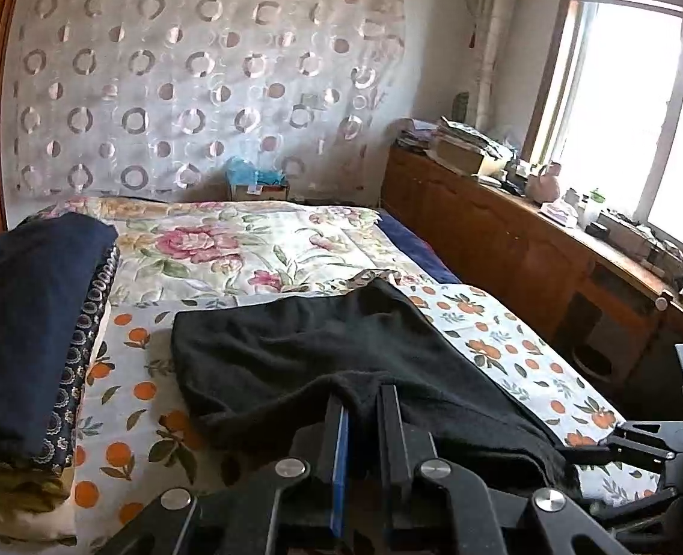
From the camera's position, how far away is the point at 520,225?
4.838 ft

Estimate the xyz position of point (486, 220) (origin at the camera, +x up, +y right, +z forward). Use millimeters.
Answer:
(275, 670, 1639)

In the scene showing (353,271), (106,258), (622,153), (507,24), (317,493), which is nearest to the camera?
(317,493)

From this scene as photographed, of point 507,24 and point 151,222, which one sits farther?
point 507,24

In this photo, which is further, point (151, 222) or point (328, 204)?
point (328, 204)

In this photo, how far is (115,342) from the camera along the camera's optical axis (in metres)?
0.295

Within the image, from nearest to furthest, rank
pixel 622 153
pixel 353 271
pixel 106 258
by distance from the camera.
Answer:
pixel 106 258 → pixel 353 271 → pixel 622 153

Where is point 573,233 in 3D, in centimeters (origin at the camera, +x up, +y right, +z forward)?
(19.8, 93.4, 130.5)

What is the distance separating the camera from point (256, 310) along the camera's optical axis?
0.359 metres

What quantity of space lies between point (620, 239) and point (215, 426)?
176.4cm

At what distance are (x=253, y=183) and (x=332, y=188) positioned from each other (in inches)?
21.51

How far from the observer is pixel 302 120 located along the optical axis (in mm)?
1929

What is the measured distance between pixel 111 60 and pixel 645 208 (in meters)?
2.658

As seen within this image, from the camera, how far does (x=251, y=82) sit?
5.615 ft

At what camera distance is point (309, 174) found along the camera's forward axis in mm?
2105

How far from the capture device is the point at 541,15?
1.555 meters

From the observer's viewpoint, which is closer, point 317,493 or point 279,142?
point 317,493

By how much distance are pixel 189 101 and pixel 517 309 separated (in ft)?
6.087

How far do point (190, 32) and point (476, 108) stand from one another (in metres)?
1.634

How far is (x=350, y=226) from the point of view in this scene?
138.1 cm

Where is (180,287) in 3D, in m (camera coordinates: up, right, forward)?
(-0.017, -0.373, 0.811)

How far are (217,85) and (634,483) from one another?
2.060m

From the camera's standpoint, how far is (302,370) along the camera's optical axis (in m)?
0.276
